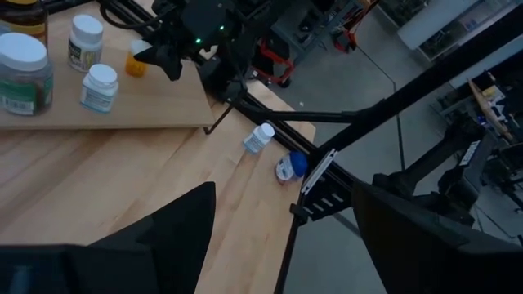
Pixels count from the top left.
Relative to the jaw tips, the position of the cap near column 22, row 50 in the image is higher.
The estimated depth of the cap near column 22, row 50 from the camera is 34.0 cm.
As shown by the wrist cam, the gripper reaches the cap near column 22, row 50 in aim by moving up.
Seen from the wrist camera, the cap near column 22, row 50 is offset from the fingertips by 32.3 cm left.
